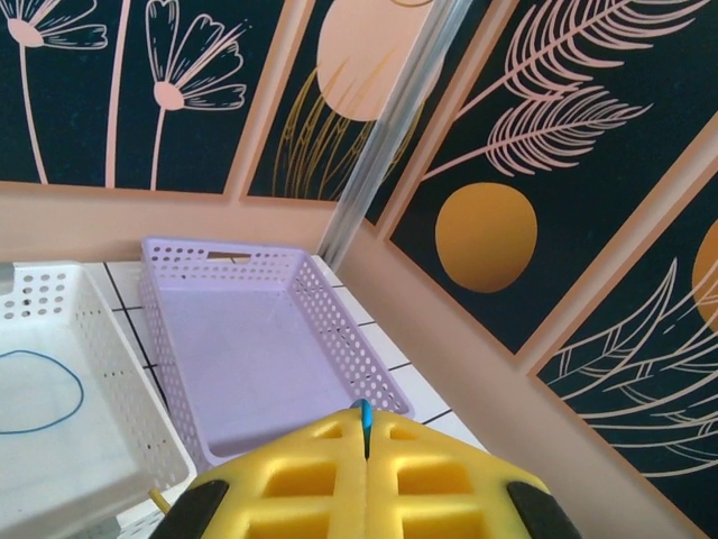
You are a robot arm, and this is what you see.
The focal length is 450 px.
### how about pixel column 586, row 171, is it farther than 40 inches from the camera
no

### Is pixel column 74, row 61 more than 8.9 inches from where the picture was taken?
yes

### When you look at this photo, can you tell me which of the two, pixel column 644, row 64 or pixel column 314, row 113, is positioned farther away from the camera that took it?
pixel column 314, row 113

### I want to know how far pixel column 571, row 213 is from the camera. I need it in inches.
roughly 24 inches

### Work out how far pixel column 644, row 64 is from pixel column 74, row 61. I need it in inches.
roughly 26 inches

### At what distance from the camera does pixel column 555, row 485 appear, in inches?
roughly 26 inches

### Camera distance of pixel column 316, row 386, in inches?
roughly 24 inches

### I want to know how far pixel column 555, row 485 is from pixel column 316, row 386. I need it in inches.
roughly 15 inches

